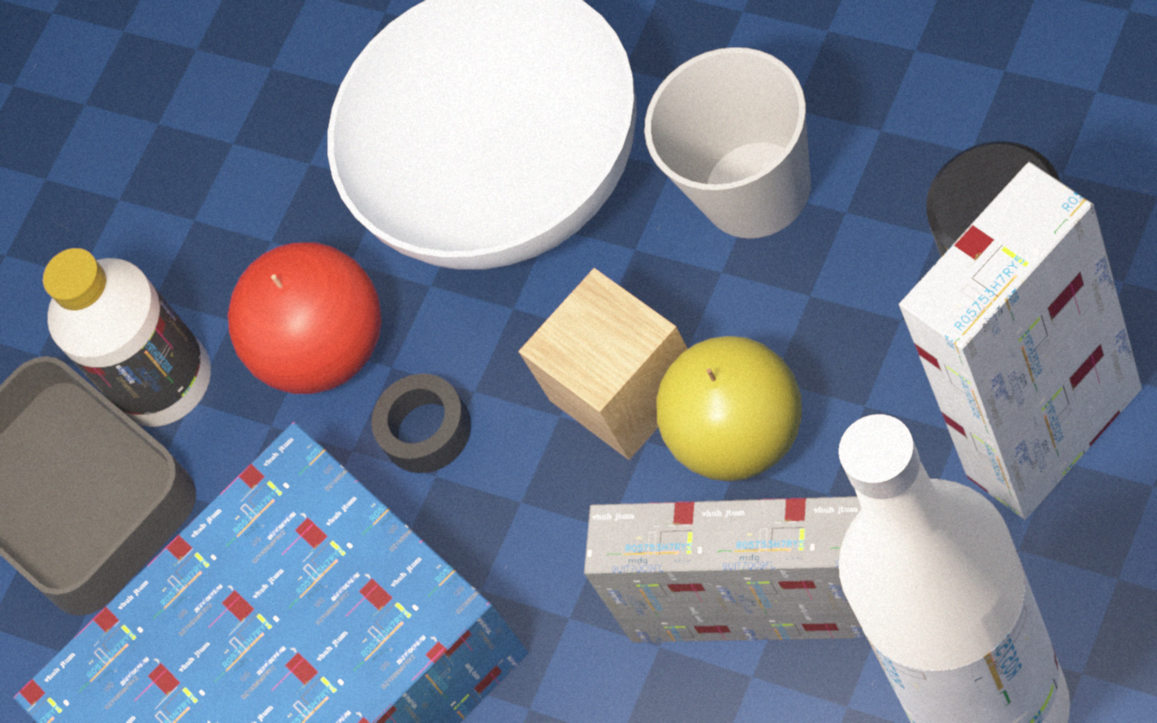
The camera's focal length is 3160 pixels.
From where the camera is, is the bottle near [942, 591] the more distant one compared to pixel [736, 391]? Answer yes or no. No.
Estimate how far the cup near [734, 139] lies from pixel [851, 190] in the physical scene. About 0.07 meters.
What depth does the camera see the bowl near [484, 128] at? About 1.76 meters.
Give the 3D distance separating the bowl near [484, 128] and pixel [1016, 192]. About 0.42 meters.
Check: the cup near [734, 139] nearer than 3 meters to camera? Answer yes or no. Yes.
